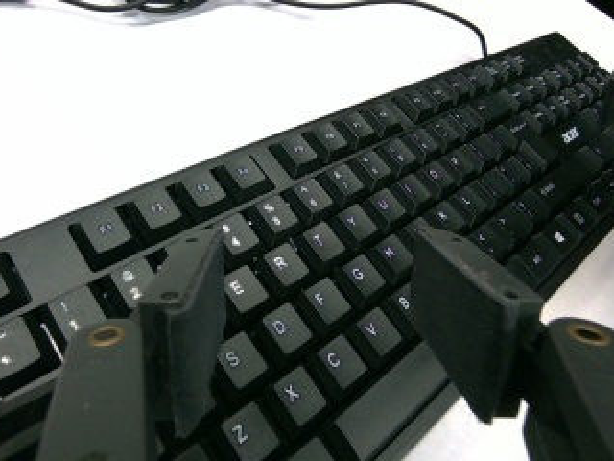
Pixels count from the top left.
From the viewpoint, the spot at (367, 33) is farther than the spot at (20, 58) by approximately 104 mm.
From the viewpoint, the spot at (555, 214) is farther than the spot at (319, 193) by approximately 51 mm.
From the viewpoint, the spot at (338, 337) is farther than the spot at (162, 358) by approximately 73 mm.
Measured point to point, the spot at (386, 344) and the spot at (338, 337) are 18 mm apart.
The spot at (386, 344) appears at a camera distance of 148 mm.
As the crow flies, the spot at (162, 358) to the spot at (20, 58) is 193 mm.
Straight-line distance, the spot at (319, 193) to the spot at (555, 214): 134 mm.
